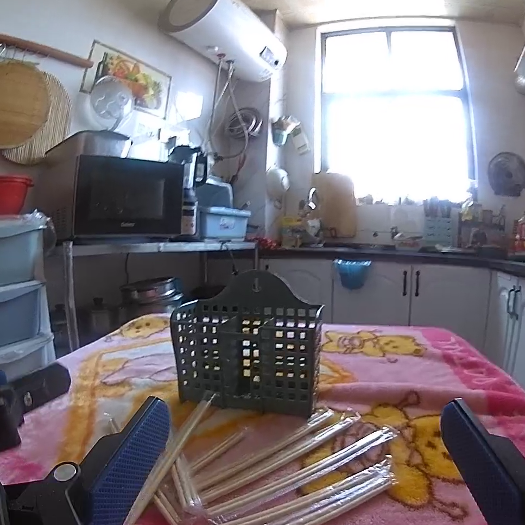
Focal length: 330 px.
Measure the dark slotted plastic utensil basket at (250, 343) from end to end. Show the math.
Physical size ≈ 17.4 cm
Edges: (236, 408), (253, 271)
Size in the image = √((253 - 236)² + (408 - 271)²) = 138 px
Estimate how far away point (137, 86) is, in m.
1.231
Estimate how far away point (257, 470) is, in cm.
26.9
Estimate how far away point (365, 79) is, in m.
2.105
